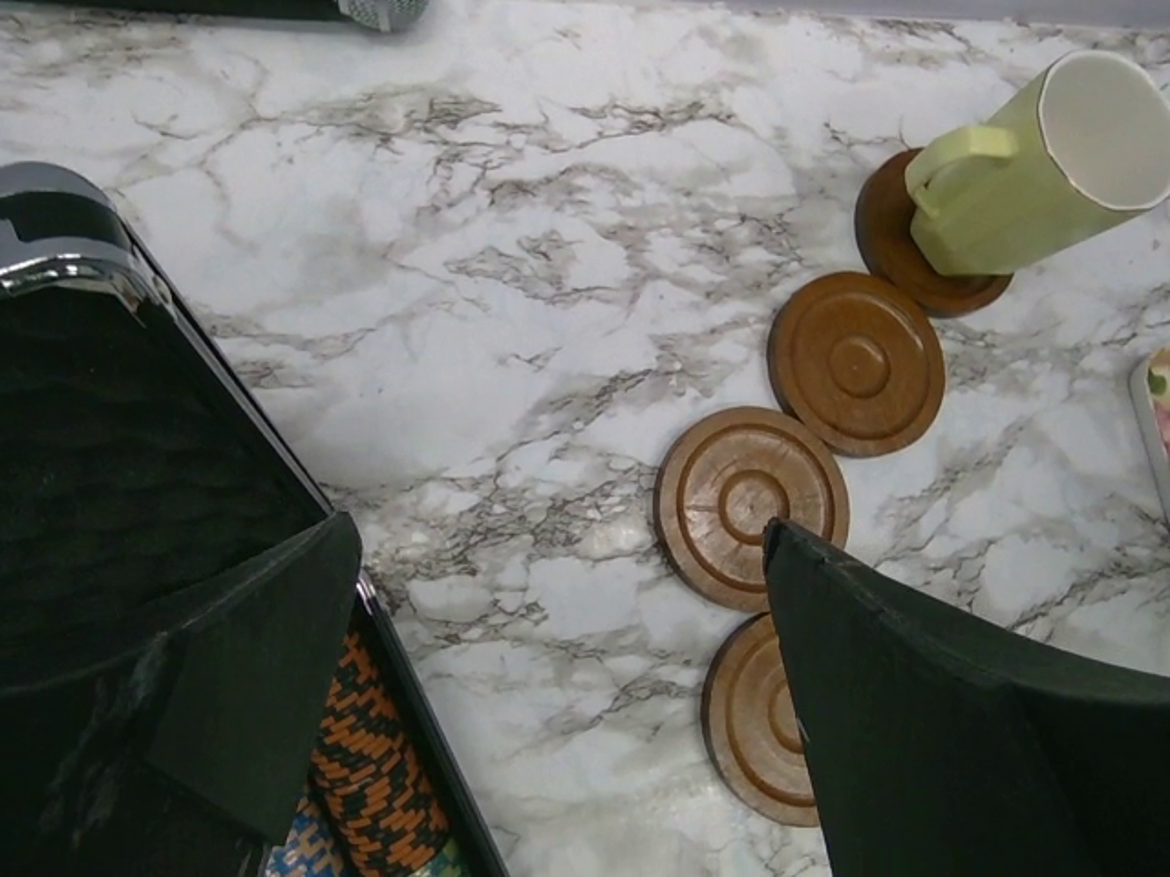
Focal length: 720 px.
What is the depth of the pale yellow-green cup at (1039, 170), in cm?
35.8
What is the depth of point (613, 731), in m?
0.36
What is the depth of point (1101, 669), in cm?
7.4
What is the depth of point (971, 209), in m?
0.37
